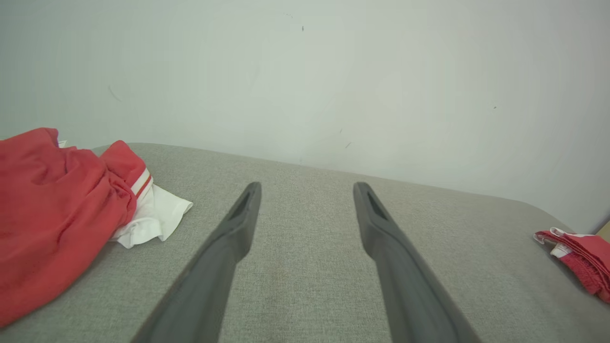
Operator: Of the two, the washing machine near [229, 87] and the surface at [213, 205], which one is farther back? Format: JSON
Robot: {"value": null}
Operator: The crumpled garment near [57, 210] — depth? Measure in centimetres. Format: JSON
Robot: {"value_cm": 19.3}
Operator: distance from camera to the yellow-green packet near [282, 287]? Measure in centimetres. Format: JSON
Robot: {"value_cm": null}
